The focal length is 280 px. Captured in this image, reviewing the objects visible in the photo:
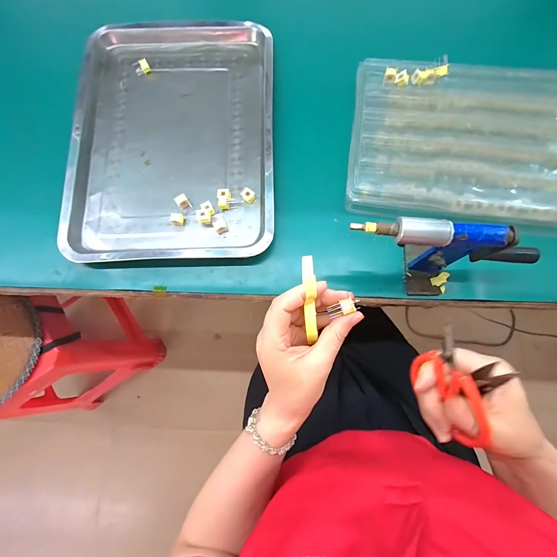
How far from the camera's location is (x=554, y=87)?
37.3cm

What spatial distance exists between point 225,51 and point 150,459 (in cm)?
124.4

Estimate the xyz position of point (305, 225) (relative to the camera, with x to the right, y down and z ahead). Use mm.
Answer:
(39, -76, 399)

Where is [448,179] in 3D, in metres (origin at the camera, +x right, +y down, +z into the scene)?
(0.215, -0.125, 0.355)

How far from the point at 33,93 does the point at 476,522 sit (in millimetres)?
923

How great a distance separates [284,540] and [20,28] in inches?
35.76

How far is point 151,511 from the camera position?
3.291 ft

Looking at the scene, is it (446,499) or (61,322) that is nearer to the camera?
(446,499)

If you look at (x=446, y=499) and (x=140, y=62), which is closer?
(x=446, y=499)

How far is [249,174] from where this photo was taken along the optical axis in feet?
1.32

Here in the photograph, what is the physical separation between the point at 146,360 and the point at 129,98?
0.84m

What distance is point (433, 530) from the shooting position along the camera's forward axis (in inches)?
7.58

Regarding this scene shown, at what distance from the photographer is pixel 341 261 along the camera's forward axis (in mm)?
379

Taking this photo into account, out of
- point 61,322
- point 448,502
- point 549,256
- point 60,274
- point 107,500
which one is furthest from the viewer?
point 107,500

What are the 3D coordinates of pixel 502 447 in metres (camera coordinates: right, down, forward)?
(0.169, 0.128, 0.212)

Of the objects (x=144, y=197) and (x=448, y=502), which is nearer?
(x=448, y=502)

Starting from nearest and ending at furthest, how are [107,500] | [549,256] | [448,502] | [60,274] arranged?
[448,502], [60,274], [549,256], [107,500]

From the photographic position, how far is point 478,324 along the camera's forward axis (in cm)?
99.2

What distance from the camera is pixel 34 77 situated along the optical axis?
0.57 meters

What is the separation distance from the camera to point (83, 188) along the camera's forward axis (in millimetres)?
402

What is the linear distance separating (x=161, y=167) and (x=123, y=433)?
41.28 inches

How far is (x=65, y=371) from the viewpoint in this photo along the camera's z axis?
2.345 feet

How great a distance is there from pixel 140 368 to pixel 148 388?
0.10 m
